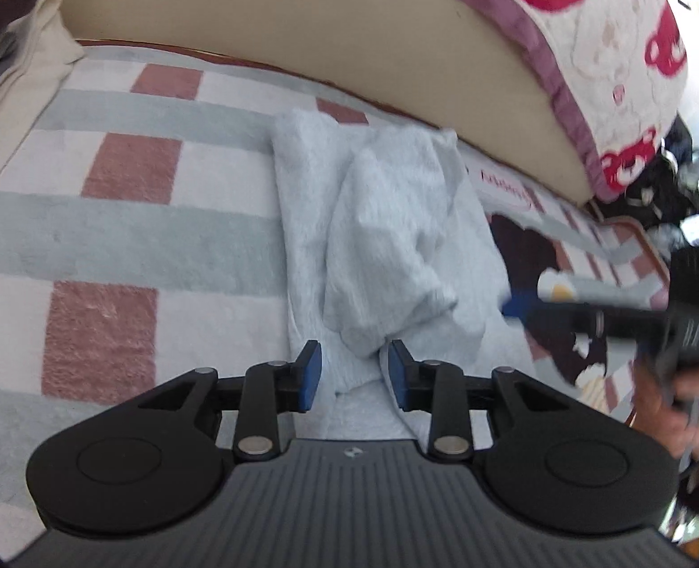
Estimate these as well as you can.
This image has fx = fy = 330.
Pixel (382, 44) appears at a camera distance of 354 millimeters.
Of pixel (567, 208) and pixel (372, 321), nearest the camera position is pixel (372, 321).
The estimated depth of pixel (360, 322) from the camera is 187 millimeters.
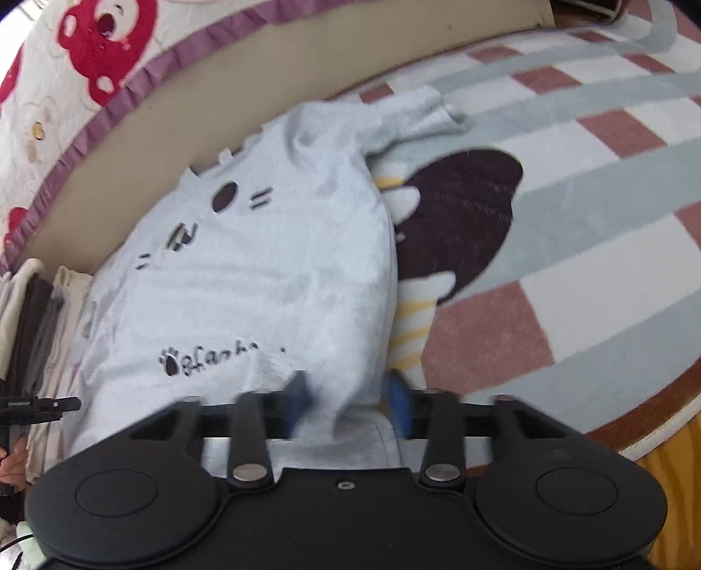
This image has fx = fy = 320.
Pixel (559, 179) appears at a camera distance of 186 millimeters.
Of pixel (456, 358) and pixel (448, 404), nearest the camera position is pixel (448, 404).
The estimated depth of pixel (281, 206) from the camera is 306 millimeters.
